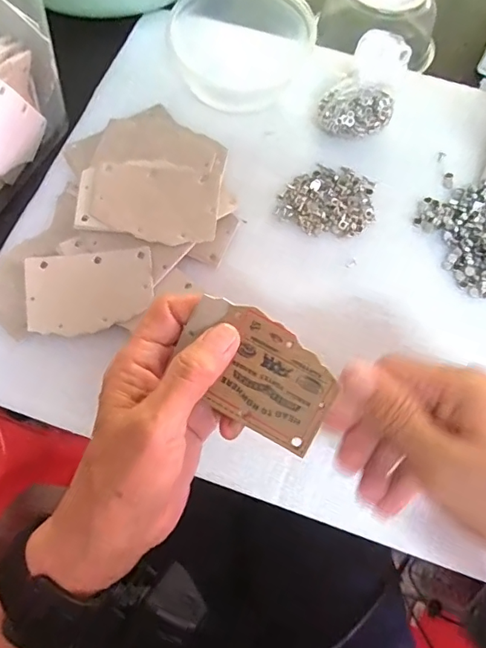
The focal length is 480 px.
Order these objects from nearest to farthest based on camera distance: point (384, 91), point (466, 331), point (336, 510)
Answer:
point (336, 510), point (466, 331), point (384, 91)

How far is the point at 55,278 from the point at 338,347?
0.651 feet

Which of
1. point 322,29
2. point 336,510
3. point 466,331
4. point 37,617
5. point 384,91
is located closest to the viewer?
point 37,617

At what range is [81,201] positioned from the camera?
33.3cm

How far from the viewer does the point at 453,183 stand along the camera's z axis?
378mm

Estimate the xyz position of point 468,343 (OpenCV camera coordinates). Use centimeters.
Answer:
(15.3, 1.3, 32.9)

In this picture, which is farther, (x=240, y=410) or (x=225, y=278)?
(x=225, y=278)

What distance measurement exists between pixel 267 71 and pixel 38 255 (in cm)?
22.9

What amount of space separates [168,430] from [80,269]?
163 millimetres

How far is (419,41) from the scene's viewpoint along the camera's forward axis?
41.2 centimetres

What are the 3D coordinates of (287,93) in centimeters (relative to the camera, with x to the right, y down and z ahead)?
(3.6, -18.7, 39.3)

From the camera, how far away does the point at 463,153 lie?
0.386m

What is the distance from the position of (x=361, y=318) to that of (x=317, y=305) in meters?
0.032

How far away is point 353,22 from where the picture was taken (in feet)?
1.354

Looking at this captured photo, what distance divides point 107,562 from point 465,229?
318mm

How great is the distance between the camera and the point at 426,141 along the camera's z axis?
39.0 centimetres

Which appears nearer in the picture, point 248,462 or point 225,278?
point 248,462

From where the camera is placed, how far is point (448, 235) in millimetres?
357

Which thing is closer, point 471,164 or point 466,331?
point 466,331

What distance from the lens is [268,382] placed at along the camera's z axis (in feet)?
0.809

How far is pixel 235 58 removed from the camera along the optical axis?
38.2 cm

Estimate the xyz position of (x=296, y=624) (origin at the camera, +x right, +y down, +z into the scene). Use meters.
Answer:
(0.046, 0.257, 0.414)

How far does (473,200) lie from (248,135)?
0.181m
